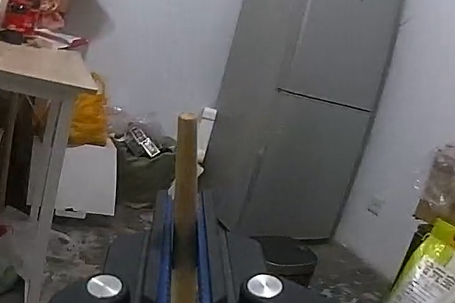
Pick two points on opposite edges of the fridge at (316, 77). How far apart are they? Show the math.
True span ≈ 84.2 cm
Edge pixels: (228, 55), (380, 93)
Span in the image = √((380 − 228)² + (93 − 55)²) = 157 px
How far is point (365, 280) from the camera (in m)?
1.838
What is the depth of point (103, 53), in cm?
222.9
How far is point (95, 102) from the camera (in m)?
1.970
